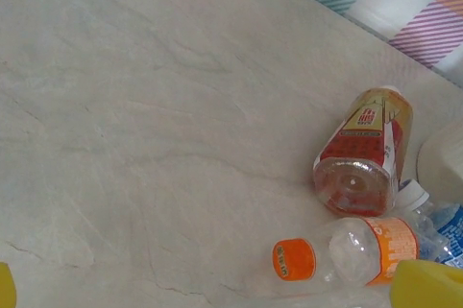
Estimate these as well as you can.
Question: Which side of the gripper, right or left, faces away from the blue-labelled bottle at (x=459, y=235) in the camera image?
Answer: left

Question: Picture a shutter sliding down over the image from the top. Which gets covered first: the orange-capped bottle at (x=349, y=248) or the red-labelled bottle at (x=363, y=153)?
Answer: the red-labelled bottle

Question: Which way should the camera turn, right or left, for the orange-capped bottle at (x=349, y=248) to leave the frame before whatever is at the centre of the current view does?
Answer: left

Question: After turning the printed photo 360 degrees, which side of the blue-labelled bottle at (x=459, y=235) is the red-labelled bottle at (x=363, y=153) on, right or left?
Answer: left

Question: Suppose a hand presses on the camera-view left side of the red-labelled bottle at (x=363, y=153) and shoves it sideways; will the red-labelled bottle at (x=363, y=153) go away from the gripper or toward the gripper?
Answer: away from the gripper

